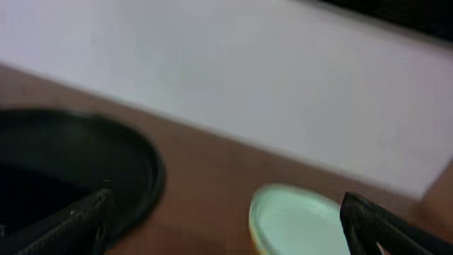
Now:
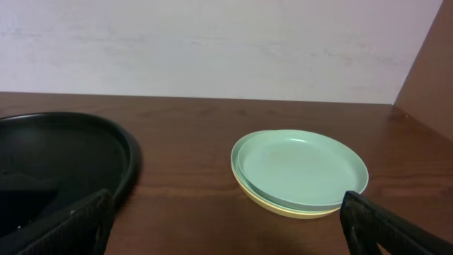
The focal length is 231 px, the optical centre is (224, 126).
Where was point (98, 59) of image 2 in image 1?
[152, 81]
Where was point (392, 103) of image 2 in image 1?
[418, 198]
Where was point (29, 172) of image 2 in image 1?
[67, 167]
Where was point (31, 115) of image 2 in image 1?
[82, 114]
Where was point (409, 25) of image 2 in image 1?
[451, 128]
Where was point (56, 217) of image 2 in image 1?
on the gripper
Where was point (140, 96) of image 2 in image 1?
[176, 122]
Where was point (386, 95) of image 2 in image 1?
[414, 189]
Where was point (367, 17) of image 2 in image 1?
[409, 110]
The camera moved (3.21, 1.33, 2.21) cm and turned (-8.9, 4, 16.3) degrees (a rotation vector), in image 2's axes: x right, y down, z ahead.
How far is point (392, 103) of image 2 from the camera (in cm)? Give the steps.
In image 1: (418, 198)
Lens distortion: small
Without the rotation = (418, 198) rotated by (8.9, -4, -16.3) degrees = (396, 107)
Shift in x = 396 - 392 = 4 px, too small to triangulate
Depth ~ 66.8 cm
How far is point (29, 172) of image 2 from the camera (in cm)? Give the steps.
In image 1: (67, 167)
Lens distortion: small
Without the rotation = (67, 167) rotated by (8.9, -4, -16.3) degrees = (61, 177)
Shift in x = 61 - 29 = 32 px
Pixels from centre = 61 - 224 = -163 px
Depth = (focal length * move right - pixels from centre * move ahead) / shift = (231 * 3.21 - (-163) * 2.21) / 32 = (741.51 - (-360.23)) / 32 = 1101.74 / 32 = 34.4 cm
